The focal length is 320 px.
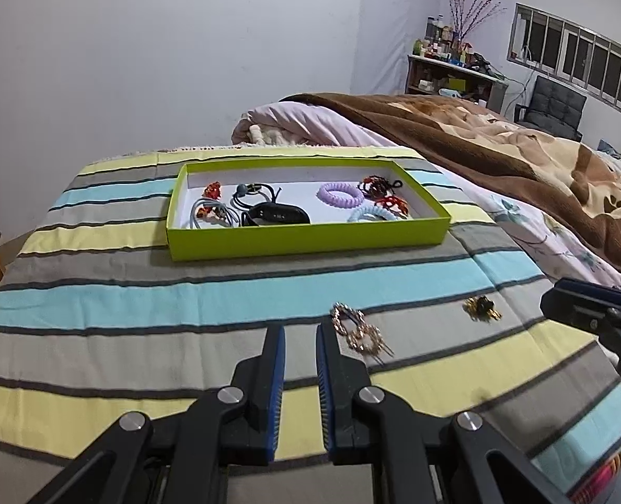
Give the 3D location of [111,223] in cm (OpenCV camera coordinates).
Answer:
(-21.7, -3.1, 30.2)

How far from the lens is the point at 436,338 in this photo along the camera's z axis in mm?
228

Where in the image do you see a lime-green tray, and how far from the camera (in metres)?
(303,238), 0.279 metres

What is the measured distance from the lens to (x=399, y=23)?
180.0 centimetres

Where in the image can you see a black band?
(276, 215)

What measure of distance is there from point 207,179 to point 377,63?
200.7cm

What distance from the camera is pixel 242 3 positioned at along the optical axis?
3.510ft

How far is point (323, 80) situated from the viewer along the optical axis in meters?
1.646

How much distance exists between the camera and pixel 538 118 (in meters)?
1.776

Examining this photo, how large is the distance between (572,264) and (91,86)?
4.862 ft

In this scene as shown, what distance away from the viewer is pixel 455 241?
33.5 cm

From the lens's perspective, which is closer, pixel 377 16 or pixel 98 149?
pixel 98 149

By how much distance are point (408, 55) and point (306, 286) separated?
2.471 metres

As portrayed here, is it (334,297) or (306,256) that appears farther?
(306,256)

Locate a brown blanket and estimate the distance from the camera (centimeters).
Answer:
(539, 162), 72.8 centimeters

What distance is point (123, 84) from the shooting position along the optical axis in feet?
3.110

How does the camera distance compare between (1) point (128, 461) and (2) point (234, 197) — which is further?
(2) point (234, 197)

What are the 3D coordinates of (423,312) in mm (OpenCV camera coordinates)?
(92, 50, 249)

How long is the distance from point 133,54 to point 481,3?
2.546m

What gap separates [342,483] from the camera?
0.456 feet
